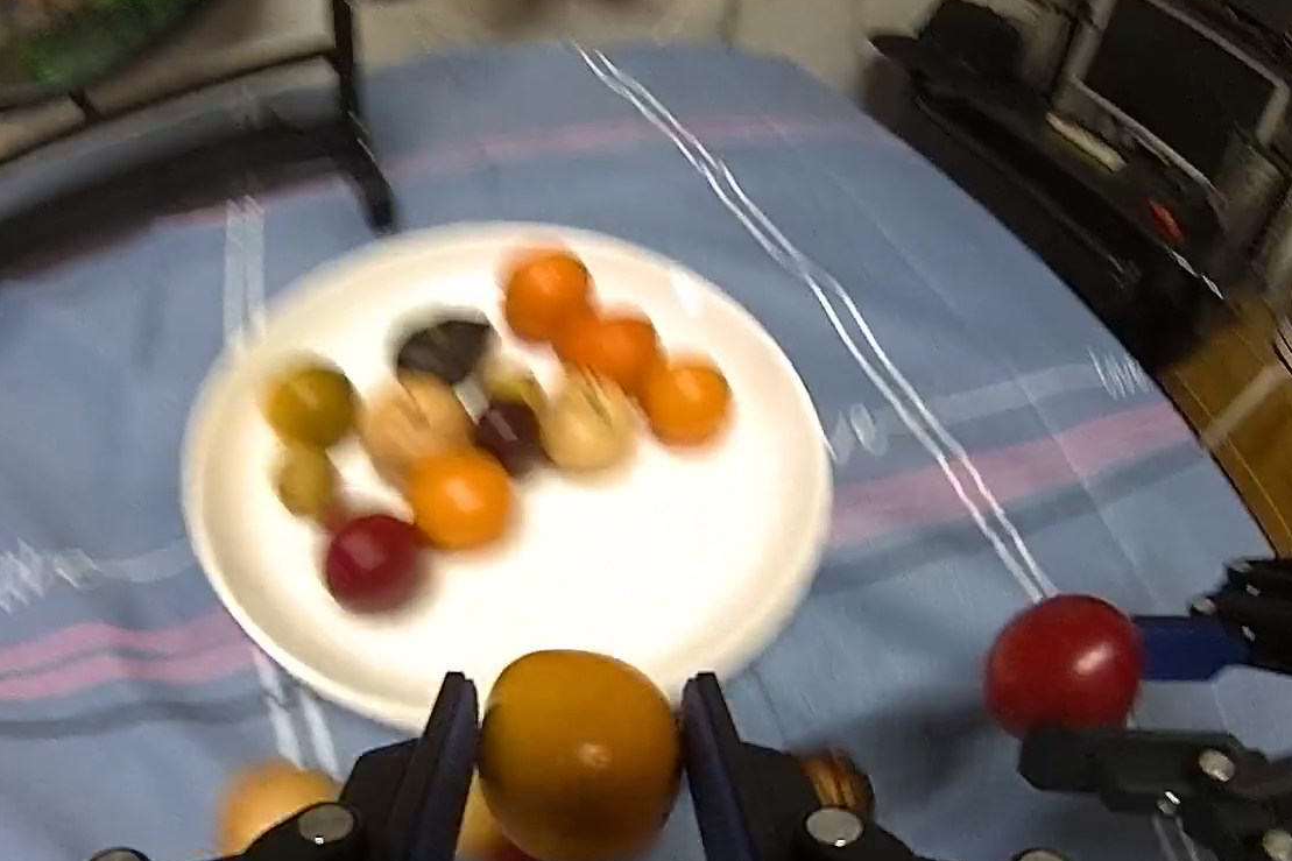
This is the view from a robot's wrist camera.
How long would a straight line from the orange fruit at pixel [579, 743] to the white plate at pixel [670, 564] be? about 171 mm
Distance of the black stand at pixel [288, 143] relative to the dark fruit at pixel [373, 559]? about 331 mm
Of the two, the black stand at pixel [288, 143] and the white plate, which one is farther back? the black stand
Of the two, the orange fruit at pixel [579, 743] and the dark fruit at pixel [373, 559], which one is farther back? the dark fruit
